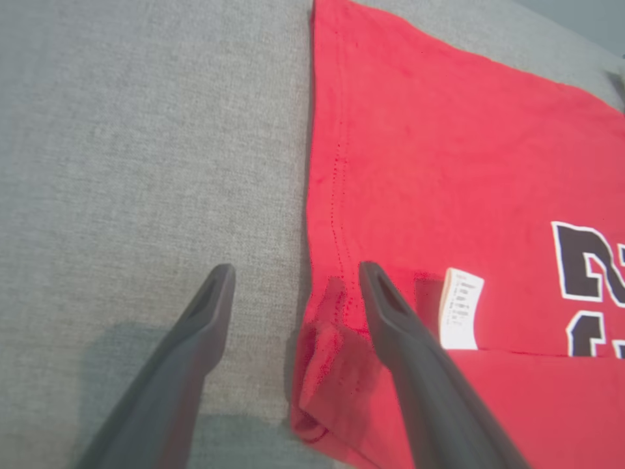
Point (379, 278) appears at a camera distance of 9cm.
